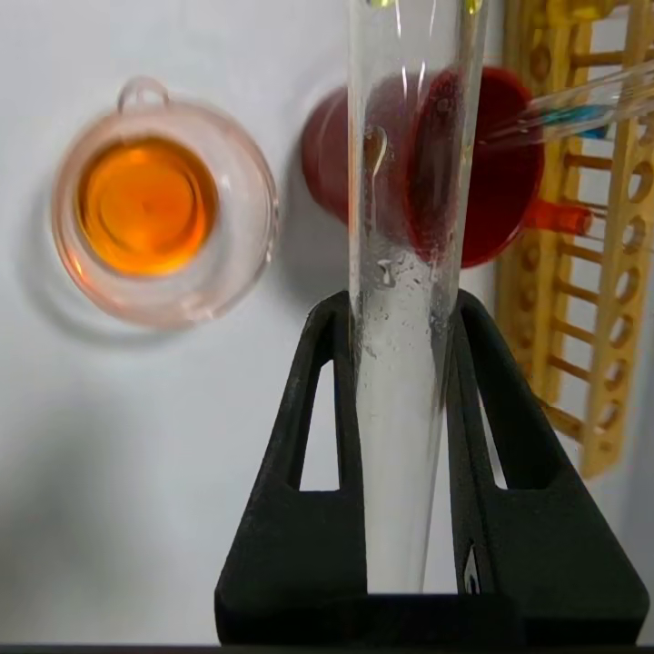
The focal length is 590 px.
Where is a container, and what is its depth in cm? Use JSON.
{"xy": [152, 205], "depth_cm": 26.1}
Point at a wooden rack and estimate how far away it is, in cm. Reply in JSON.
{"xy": [606, 272], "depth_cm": 32.9}
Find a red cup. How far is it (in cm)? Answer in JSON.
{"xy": [488, 164], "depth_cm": 27.9}
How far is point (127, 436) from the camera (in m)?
0.289
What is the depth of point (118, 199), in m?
0.253
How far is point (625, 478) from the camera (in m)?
0.618
